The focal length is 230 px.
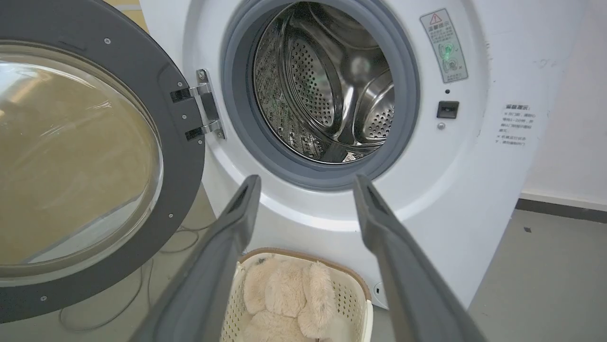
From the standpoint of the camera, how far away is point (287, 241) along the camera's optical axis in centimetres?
54.7

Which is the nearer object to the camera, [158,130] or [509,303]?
[158,130]

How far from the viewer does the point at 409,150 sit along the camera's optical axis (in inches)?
13.17

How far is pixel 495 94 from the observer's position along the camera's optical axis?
24.1cm

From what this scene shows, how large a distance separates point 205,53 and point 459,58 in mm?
392

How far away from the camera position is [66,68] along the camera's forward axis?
28.0cm

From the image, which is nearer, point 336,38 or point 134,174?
point 134,174

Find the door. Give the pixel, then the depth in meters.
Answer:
(182, 156), 0.437 meters

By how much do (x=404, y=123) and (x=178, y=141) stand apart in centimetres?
38.2

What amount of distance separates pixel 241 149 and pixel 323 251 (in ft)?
0.928

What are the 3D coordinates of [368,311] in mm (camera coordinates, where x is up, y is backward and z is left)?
(-242, -393, -113)

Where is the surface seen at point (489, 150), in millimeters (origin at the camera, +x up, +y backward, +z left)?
(24, -270, -222)

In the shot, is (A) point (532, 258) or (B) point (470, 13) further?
(A) point (532, 258)

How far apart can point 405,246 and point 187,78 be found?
19.37 inches

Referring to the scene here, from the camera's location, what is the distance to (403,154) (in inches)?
13.49

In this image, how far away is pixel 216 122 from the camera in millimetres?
472

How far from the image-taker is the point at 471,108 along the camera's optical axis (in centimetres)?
26.9

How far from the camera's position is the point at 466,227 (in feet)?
1.091
